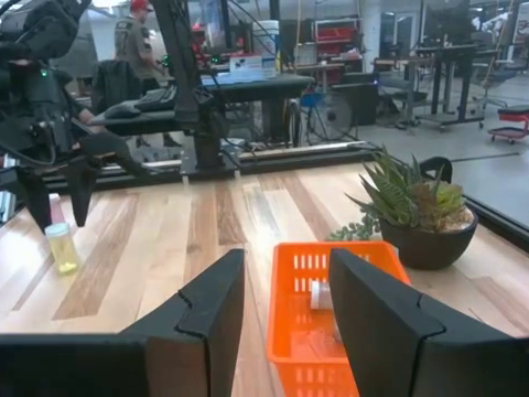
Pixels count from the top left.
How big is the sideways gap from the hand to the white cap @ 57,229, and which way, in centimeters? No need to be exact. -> 25 centimeters to the left, more or less.
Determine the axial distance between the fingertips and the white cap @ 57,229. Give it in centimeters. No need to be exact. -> Looks like 30 centimeters.
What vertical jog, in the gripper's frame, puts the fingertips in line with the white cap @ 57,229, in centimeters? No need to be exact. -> The gripper should go 13 centimeters down.
